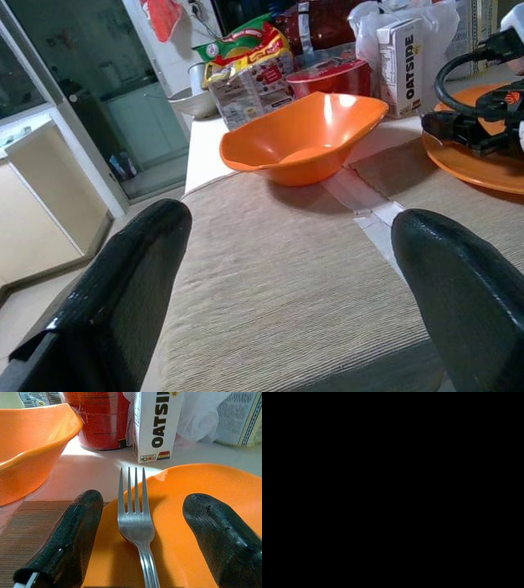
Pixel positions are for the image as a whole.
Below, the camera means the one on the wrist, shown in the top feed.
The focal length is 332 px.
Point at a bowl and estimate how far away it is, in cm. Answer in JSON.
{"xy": [303, 139], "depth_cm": 45.8}
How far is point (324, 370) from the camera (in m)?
0.196
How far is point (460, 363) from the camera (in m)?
0.072
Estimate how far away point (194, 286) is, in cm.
29.1
